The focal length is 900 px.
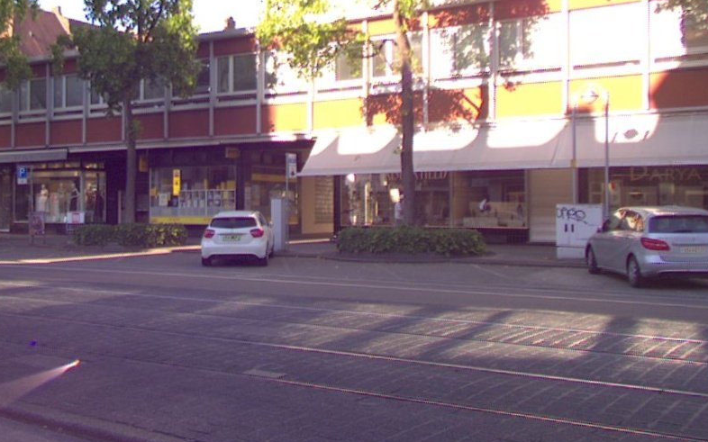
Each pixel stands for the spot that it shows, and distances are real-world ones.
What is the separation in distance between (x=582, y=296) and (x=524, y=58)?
14.1 m

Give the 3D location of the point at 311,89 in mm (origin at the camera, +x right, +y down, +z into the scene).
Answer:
(-1591, -4648, 32864)

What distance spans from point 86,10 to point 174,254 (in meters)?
9.71

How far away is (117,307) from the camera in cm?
1195

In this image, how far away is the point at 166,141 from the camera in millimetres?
35715

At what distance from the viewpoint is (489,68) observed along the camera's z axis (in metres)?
29.7

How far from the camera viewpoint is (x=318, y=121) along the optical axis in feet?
107

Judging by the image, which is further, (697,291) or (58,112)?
(58,112)

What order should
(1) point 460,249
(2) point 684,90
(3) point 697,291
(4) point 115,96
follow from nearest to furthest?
(3) point 697,291, (1) point 460,249, (2) point 684,90, (4) point 115,96

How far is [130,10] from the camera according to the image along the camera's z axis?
31.0 metres

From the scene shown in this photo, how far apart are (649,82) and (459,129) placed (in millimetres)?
5800

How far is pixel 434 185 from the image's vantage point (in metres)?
36.2

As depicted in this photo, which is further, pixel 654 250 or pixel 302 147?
pixel 302 147

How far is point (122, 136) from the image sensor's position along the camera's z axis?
36614mm

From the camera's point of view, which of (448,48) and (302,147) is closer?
(448,48)

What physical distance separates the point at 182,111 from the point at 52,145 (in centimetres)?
729

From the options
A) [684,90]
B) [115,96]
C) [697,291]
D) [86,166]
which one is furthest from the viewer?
[86,166]

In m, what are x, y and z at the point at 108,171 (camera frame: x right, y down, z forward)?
(-11.86, -2.32, 42.19)

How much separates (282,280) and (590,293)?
19.9 feet

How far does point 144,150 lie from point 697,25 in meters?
20.6

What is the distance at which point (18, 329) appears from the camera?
939 cm

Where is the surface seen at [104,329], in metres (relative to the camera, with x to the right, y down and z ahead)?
(-2.71, 1.16, 9.50)

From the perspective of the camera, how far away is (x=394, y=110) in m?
31.3
